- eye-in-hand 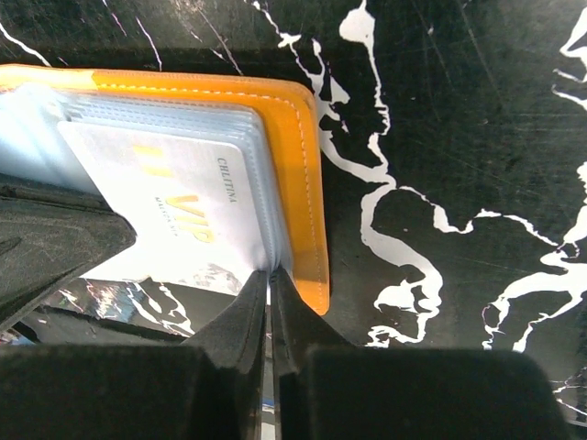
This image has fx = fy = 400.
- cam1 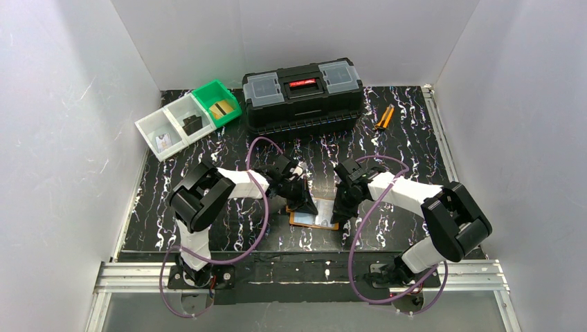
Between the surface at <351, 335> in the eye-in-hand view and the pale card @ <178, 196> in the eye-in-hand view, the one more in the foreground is the pale card @ <178, 196> in the eye-in-hand view.
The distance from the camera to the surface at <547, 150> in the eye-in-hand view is 8.8 cm.
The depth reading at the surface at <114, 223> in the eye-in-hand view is 13.3 cm.
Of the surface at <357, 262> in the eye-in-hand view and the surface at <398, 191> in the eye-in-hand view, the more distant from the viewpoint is the surface at <357, 262> in the eye-in-hand view.
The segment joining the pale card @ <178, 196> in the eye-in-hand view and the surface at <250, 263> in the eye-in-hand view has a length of 3.6 cm.
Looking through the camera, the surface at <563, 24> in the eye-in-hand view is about 7.0 cm away.
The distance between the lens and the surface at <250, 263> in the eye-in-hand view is 13.8 cm.
